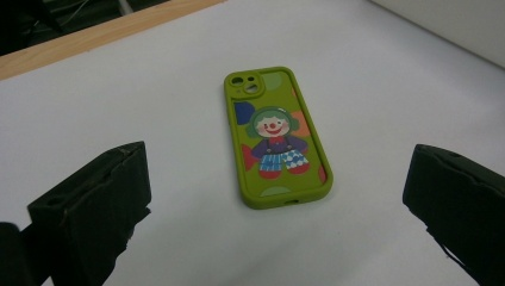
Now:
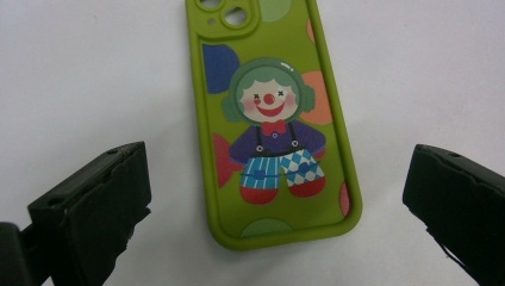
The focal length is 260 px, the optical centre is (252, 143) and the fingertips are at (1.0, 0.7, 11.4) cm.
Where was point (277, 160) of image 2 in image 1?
[279, 155]
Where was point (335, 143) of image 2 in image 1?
[313, 145]
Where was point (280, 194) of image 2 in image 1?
[282, 173]
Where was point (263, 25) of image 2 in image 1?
[267, 91]
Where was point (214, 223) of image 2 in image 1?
[244, 189]
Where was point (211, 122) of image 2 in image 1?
[240, 138]
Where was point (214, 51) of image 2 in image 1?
[240, 105]
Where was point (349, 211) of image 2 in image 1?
[325, 180]
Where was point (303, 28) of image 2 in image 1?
[289, 92]
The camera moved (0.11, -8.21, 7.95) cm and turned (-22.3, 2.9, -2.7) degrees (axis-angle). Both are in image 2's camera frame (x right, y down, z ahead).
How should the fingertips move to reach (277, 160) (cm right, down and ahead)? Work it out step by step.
Same point in image 1: (279, 155)
Lens distortion: small
With the camera's turn undone = (279, 155) rotated by (22.3, -2.9, 2.7) degrees = (269, 51)
Parallax in y = 51 - 160 = -109 px
Pixels from centre = 51 - 143 = -92 px
Depth = (focal length * move down - pixels from centre * move ahead) / parallax = (260 * (-8.21) - (-92) * 7.95) / (-109) = (-2134.6 - (-731.4)) / (-109) = -1403.2 / (-109) = 12.9 cm
Right of the camera = (x - centre x) * depth / focal length = (277 - 252) * 12.9 / 260 = 1.2 cm
Down from the camera = (y - centre y) * depth / focal length = (160 - 143) * 12.9 / 260 = 0.8 cm
From the fingertips = (right, down, depth) - fingertips = (1.2, 0.8, 12.9) - (1.0, 0.7, 11.4) = (0.2, 0.1, 1.5) cm
Between the fingers? maybe
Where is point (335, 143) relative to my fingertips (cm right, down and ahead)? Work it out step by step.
Same point in image 1: (313, 145)
Lens distortion: small
With the camera's turn undone = (313, 145) rotated by (22.3, -2.9, 2.7) degrees = (305, 42)
Parallax in y = 42 - 143 = -101 px
Pixels from centre = 42 - 143 = -101 px
Depth = (focal length * move down - pixels from centre * move ahead) / parallax = (260 * (-8.21) - (-101) * 7.95) / (-101) = (-2134.6 - (-802.95)) / (-101) = -1331.65 / (-101) = 13.2 cm
Right of the camera = (x - centre x) * depth / focal length = (335 - 252) * 13.2 / 260 = 4.2 cm
Down from the camera = (y - centre y) * depth / focal length = (143 - 143) * 13.2 / 260 = 0.0 cm
From the fingertips = (right, down, depth) - fingertips = (4.2, 0.0, 13.2) - (1.0, 0.7, 11.4) = (3.2, -0.7, 1.8) cm
Between the fingers? no
